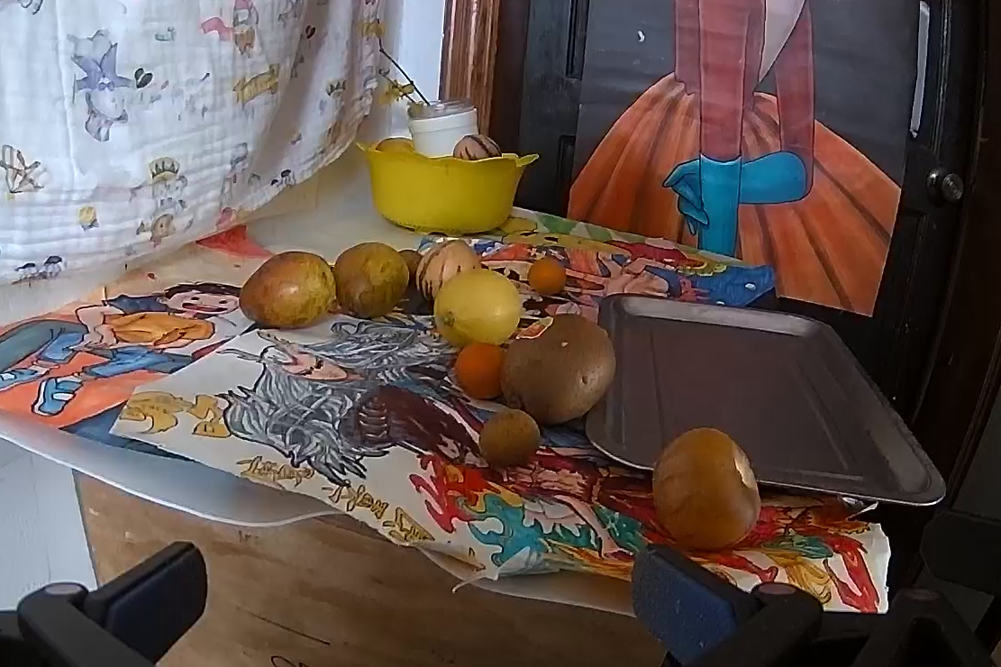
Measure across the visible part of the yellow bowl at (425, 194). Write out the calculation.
True size ≈ 16.8 cm
Edges: (371, 181), (513, 197)
Size in the image = √((513 - 371)² + (197 - 181)²) = 143 px
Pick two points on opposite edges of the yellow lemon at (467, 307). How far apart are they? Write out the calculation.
True size ≈ 5.7 cm
Edges: (434, 310), (521, 303)
Size in the image = √((521 - 434)² + (310 - 303)²) = 87 px
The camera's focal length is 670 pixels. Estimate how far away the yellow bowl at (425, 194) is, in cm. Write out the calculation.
Distance = focal length · true size / size in the image = 670 · 16.8 / 143 = 78.7 cm
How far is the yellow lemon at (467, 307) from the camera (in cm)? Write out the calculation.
Distance = focal length · true size / size in the image = 670 · 5.7 / 87 = 43.9 cm
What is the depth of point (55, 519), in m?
0.464
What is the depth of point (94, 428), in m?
0.286
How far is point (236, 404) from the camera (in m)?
0.316
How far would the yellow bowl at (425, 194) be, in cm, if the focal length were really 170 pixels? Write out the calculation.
Distance = focal length · true size / size in the image = 170 · 16.8 / 143 = 20.0 cm
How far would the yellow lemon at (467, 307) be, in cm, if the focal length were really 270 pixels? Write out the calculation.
Distance = focal length · true size / size in the image = 270 · 5.7 / 87 = 17.7 cm
